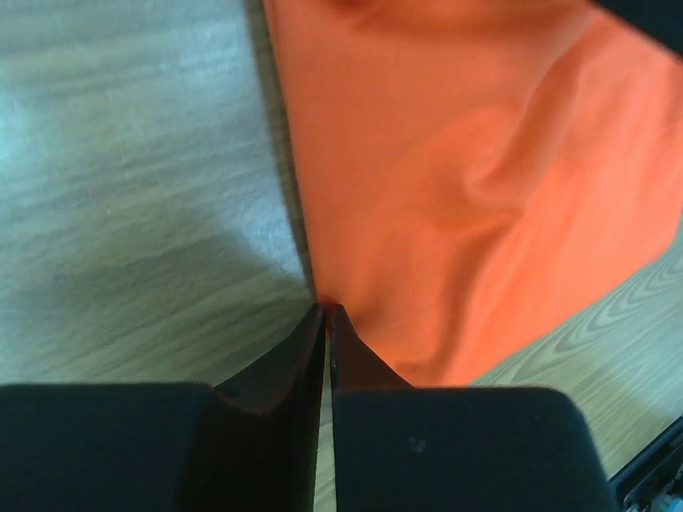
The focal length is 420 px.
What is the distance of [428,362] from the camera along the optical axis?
0.170 metres

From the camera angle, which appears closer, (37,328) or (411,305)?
(37,328)

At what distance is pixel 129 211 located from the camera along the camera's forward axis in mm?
114

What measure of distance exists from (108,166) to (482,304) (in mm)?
139

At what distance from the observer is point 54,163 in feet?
0.338

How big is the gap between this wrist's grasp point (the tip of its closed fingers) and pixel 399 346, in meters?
0.034

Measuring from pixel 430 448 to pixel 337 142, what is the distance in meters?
0.110

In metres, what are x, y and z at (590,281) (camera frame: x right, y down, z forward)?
(0.130, 0.010, 0.218)

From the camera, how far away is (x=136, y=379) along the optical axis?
12.9 centimetres

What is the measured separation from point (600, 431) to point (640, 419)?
0.212 ft

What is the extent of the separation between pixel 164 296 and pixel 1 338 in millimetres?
41

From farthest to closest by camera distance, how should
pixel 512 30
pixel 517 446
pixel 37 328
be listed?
1. pixel 512 30
2. pixel 37 328
3. pixel 517 446

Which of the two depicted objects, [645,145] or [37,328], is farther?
[645,145]

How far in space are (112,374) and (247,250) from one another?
0.181 ft

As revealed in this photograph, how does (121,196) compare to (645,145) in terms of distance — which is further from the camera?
(645,145)

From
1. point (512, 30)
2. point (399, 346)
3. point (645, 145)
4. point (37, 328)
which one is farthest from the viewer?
point (645, 145)

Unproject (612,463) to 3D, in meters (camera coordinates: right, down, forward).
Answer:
(0.225, 0.170, 0.347)

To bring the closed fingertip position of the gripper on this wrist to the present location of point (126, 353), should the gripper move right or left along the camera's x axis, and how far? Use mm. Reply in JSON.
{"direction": "left", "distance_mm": 60}

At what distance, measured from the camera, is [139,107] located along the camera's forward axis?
4.25 inches

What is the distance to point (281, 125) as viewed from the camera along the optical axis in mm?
128

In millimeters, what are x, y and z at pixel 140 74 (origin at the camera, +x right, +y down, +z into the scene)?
(-52, -48, 106)

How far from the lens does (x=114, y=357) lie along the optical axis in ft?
0.408

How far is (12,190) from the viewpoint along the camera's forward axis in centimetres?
10.1

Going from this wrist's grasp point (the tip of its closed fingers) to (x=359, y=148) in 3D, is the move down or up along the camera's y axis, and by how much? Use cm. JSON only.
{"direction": "up", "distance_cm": 5.4}

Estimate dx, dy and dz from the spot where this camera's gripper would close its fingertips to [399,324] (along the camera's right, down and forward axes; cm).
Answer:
(2.7, 0.5, 1.0)

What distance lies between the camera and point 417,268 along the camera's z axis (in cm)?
15.4

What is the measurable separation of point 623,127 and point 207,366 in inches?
7.83
